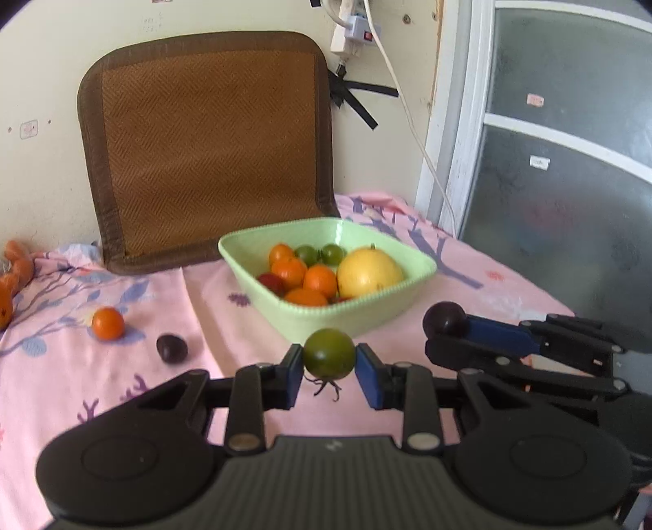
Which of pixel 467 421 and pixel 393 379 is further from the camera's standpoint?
pixel 393 379

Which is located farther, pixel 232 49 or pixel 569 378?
pixel 232 49

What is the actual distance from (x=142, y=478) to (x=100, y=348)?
233mm

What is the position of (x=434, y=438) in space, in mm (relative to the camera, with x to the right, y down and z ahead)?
(22, 35, 57)

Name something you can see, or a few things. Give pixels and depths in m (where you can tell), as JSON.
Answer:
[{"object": "brown woven mat", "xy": [208, 147], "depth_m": 0.380}, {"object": "green tomato", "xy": [328, 353], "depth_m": 0.146}, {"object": "glass door", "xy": [571, 163]}, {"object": "light green bowl", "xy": [359, 316], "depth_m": 0.234}, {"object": "large yellow fruit", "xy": [369, 272], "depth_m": 0.264}, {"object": "cable", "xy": [409, 120]}]

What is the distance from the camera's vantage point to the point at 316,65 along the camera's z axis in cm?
39.5

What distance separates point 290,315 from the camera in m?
0.205

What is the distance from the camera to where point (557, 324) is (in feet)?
0.501

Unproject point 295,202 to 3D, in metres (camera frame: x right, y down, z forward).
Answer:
(-0.063, -0.130, 0.497)

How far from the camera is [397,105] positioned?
0.533m

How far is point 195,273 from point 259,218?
0.169 m

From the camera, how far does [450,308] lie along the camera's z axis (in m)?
0.166

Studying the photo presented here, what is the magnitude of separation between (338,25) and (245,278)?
17.36 inches

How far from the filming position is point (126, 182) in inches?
13.35

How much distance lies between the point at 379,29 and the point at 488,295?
1.475 ft

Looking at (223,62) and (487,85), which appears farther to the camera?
(487,85)

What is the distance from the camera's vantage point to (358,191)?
58.6cm

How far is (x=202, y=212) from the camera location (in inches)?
16.72
